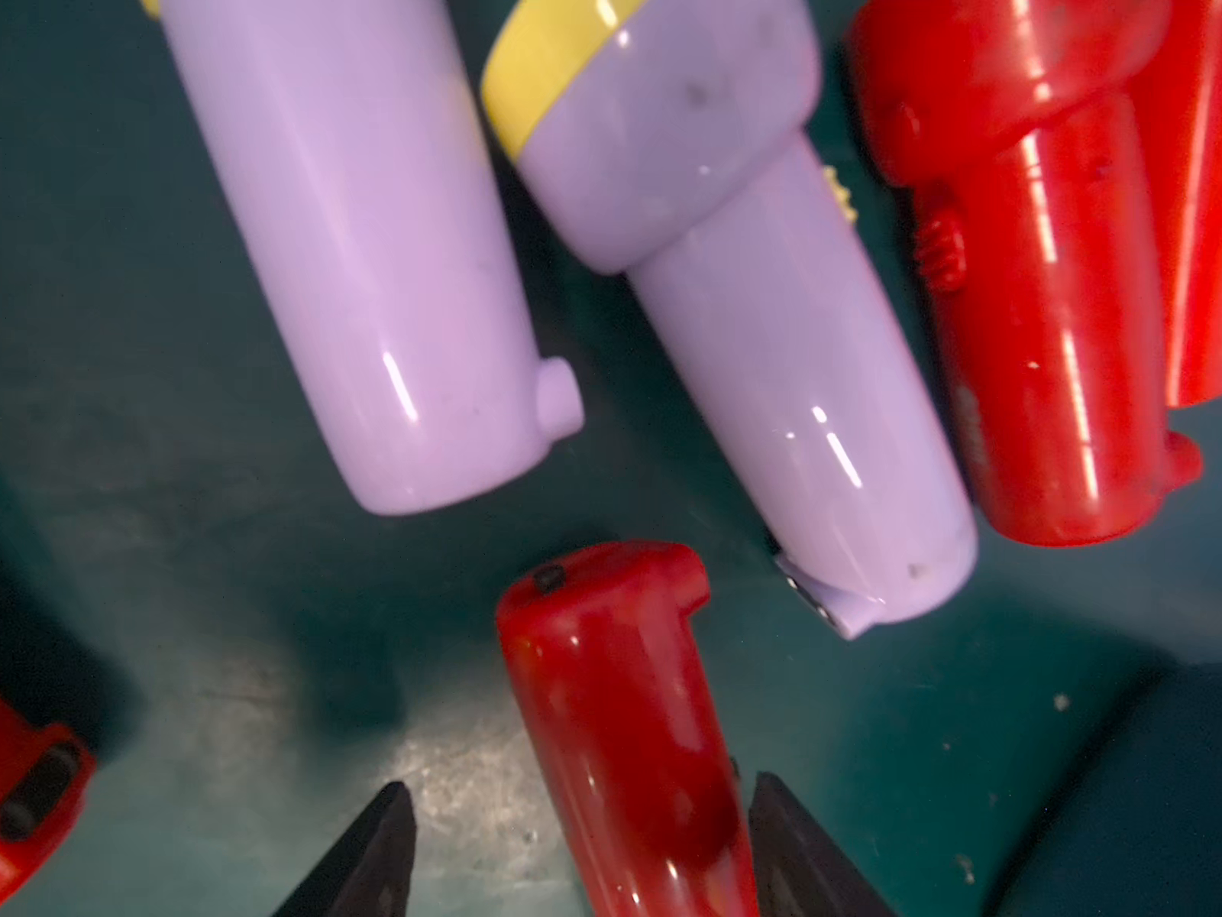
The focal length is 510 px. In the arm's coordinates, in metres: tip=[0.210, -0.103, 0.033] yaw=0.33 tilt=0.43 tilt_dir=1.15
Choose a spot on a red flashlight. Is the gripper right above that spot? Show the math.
Red flashlight: pixel (612, 692)
Going straight down, the gripper lands at: (580, 776)
Error right in the image ≈ 0.004 m
Error up in the image ≈ 0.020 m
Image right, in the arm's axes = (cos(yaw), sin(yaw)) = (cos(0.33), sin(0.33)) = (0.946, 0.324)
Image up, in the arm's axes = (-sin(yaw), cos(yaw)) = (-0.324, 0.946)
Move = error right * image right + error up * image up = 0.004 * (0.946, 0.324) + 0.020 * (-0.324, 0.946) = (-0.003, 0.020) m
New position = tip + move = (0.210, -0.103) + (-0.003, 0.020) = (0.207, -0.083) m
Length of the move = sqrt((-0.003)^2 + 0.020^2) = 0.02022 m
Lined up (within 0.02 m)? 0.02022 >= 0.02, so no
